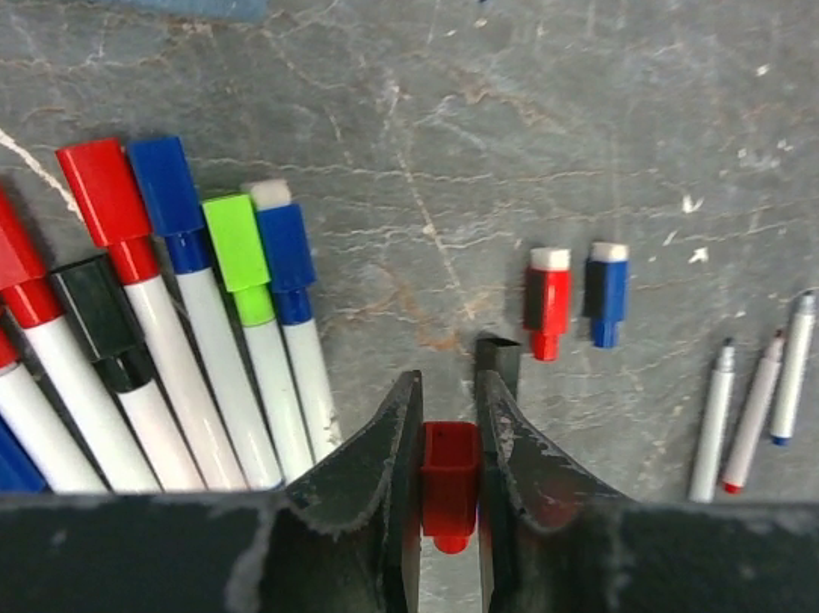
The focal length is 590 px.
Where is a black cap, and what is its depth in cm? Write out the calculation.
Position in the image: (89, 290)
Endpoints: (76, 263), (133, 388)
Size in pixels = √((133 − 76)² + (388 − 263)²) = 137 px
Real size ≈ 3.3 cm
Distance = focal length × real size ÷ size in pixels = 590 × 3.3 ÷ 137 = 14.2 cm
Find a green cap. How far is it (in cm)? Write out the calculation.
Position in the image: (230, 215)
Endpoints: (225, 196), (257, 323)
Size in pixels = √((257 − 225)² + (323 − 196)²) = 131 px
Real size ≈ 3.5 cm
Distance = focal length × real size ÷ size in pixels = 590 × 3.5 ÷ 131 = 15.8 cm
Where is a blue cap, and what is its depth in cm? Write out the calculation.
Position in the image: (159, 165)
Endpoints: (151, 139), (192, 270)
Size in pixels = √((192 − 151)² + (270 − 139)²) = 137 px
Real size ≈ 3.3 cm
Distance = focal length × real size ÷ size in pixels = 590 × 3.3 ÷ 137 = 14.2 cm
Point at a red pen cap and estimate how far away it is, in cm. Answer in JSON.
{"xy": [5, 264], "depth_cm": 12.7}
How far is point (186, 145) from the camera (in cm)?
15.3
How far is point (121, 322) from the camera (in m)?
0.141
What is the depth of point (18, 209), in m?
0.137
